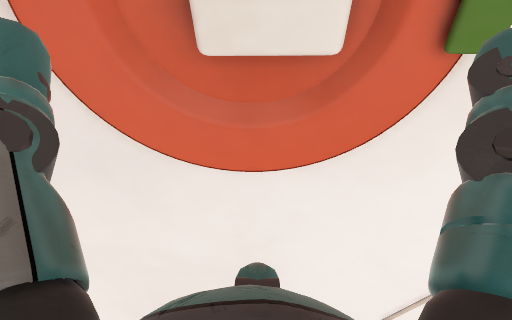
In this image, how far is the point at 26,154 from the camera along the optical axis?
68 mm

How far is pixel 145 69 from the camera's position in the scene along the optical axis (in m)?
0.27

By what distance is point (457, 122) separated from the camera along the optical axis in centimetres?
31.0

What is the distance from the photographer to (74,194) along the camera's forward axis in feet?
1.26

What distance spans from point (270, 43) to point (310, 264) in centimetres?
33.1

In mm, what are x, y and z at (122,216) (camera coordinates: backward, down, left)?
(-409, 66, 156)

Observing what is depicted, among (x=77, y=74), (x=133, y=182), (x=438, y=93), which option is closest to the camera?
(x=77, y=74)

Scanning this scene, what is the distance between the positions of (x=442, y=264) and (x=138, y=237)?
42.2 cm

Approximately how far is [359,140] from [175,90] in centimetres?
15.9

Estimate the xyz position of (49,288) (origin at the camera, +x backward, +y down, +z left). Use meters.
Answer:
(-0.056, 0.021, 0.033)

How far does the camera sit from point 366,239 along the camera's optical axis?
430 mm

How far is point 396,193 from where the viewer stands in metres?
0.37

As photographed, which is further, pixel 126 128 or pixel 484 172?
pixel 126 128

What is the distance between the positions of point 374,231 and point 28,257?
16.16 inches

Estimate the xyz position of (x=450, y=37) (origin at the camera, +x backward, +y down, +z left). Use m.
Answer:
(-0.227, -0.080, -0.126)

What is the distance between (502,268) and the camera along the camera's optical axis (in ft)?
0.18

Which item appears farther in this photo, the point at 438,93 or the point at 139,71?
the point at 438,93

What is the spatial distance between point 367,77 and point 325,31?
61 millimetres

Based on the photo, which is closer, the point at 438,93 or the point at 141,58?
the point at 141,58

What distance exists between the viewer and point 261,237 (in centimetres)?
43.2

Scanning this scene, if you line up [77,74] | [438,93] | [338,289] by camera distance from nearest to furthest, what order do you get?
[77,74] → [438,93] → [338,289]

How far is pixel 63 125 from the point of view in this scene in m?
0.32

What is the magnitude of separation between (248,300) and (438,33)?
0.850 feet
